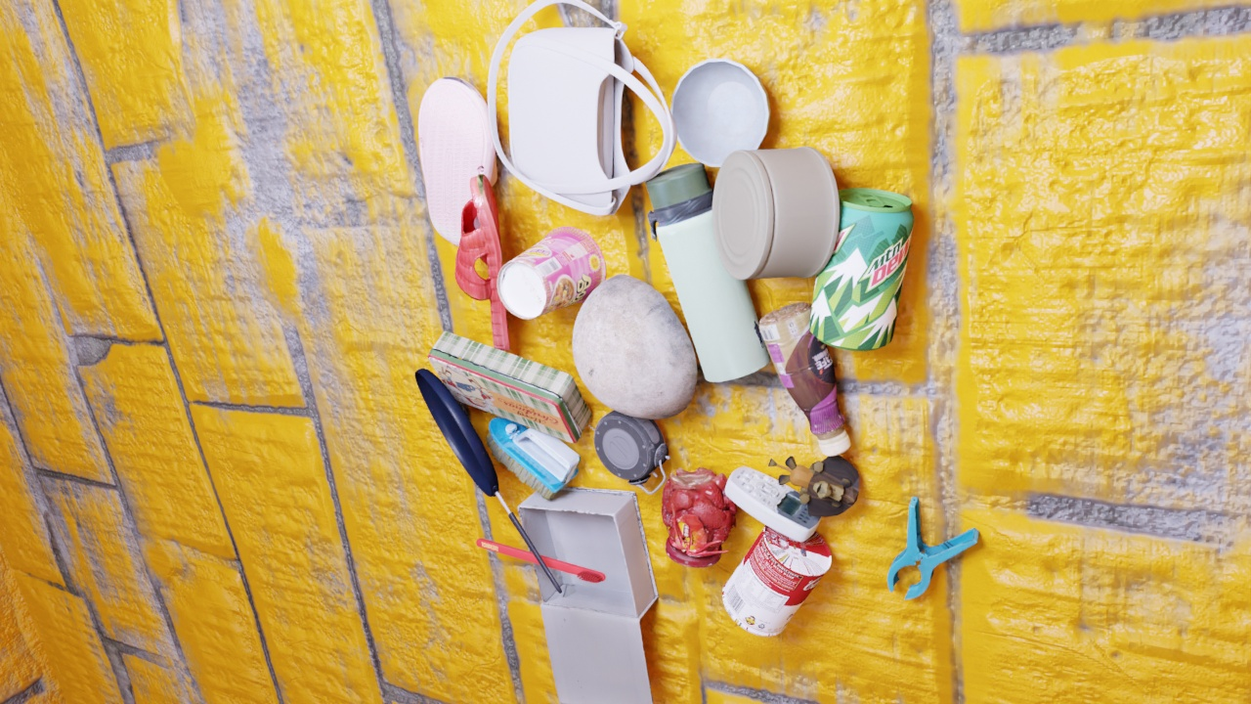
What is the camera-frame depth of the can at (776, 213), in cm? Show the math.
Edge pixels: (776, 148), (776, 277)
Actual span across the line of sight ≈ 12.5 cm
Apparent span = 277 − 148 = 129 px
Focal length ≈ 900 px
Depth = focal length × actual span ÷ apparent span = 900 × 12.5 ÷ 129 = 87.2 cm
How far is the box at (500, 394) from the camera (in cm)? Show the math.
Edge pixels: (428, 357), (591, 416)
Actual span across the line of sight ≈ 22.1 cm
Apparent span = √((591 − 428)² + (416 − 357)²) = 173 px
Depth = focal length × actual span ÷ apparent span = 900 × 22.1 ÷ 173 = 115.0 cm
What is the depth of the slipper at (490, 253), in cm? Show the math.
Edge pixels: (481, 173), (496, 347)
Actual span across the line of sight ≈ 21.0 cm
Apparent span = √((496 − 481)² + (347 − 173)²) = 175 px
Depth = focal length × actual span ÷ apparent span = 900 × 21.0 ÷ 175 = 108.0 cm
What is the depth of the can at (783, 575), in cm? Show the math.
Edge pixels: (818, 533), (749, 632)
Actual span across the line of sight ≈ 14.2 cm
Apparent span = √((818 − 749)² + (632 − 533)²) = 121 px
Depth = focal length × actual span ÷ apparent span = 900 × 14.2 ÷ 121 = 105.6 cm
